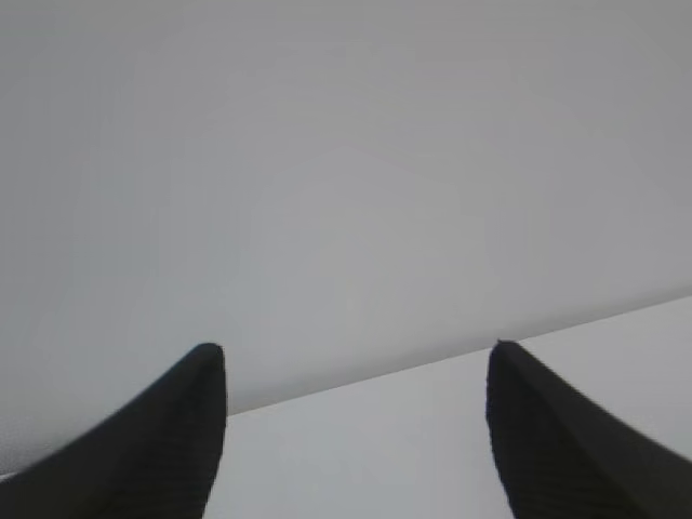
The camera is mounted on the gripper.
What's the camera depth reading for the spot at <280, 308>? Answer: Looking through the camera, the spot at <280, 308> is about 51.1 centimeters away.
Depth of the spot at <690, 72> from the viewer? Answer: The camera sees the spot at <690, 72> at a depth of 50.6 centimeters.
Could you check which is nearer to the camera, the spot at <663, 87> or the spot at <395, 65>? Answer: Comparing the spot at <663, 87> with the spot at <395, 65>, the nearer to the camera is the spot at <395, 65>.
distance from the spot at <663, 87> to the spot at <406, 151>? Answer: distance from the spot at <663, 87> to the spot at <406, 151> is roughly 25.8 centimeters
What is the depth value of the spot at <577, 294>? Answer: The estimated depth of the spot at <577, 294> from the camera is 60.4 centimeters.
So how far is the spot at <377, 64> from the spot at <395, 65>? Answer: Going straight from the spot at <377, 64> to the spot at <395, 65> covers 1.5 centimeters.
